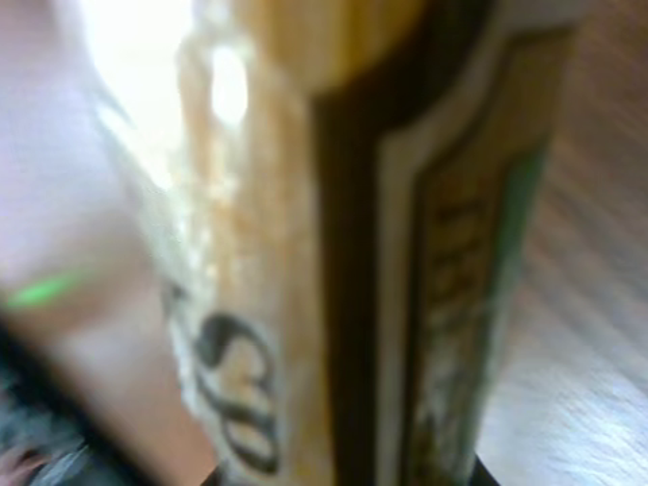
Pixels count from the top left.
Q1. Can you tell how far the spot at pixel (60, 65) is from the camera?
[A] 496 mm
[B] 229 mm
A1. B

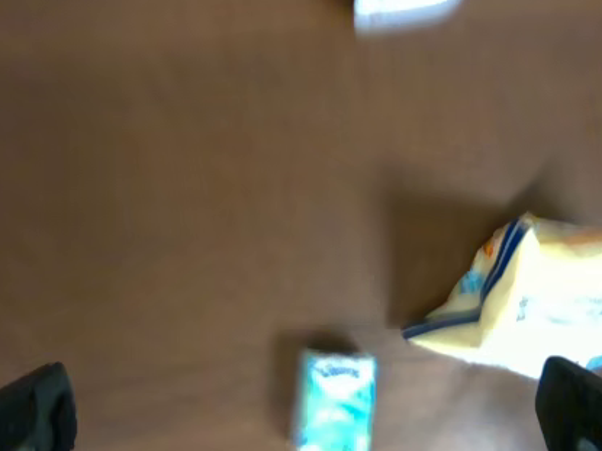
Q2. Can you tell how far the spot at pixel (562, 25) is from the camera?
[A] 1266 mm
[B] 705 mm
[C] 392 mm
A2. C

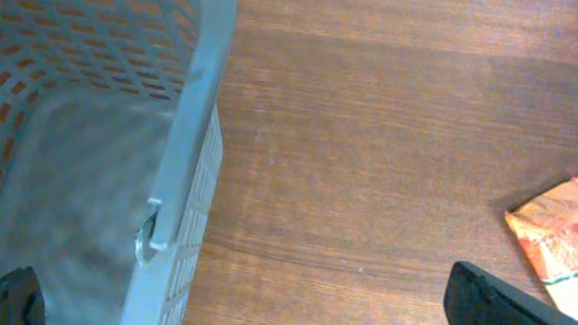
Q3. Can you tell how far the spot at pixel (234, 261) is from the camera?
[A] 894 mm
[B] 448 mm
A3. B

